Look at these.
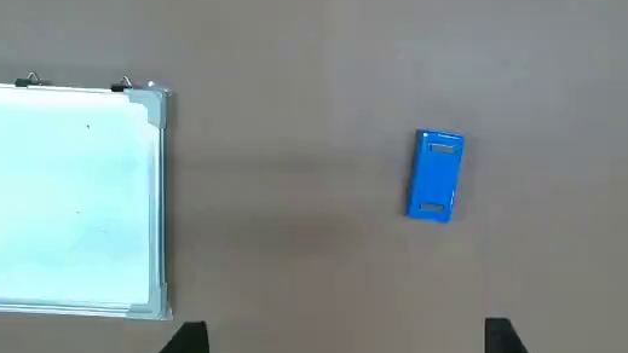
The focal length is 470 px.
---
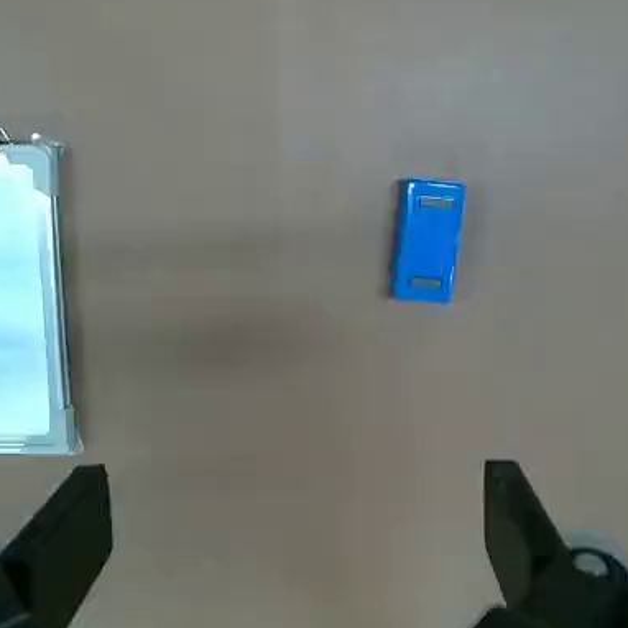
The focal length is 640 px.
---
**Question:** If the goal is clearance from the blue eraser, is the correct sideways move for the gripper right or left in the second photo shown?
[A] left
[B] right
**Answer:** A

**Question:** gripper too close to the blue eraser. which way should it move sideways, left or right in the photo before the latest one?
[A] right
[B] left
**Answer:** B

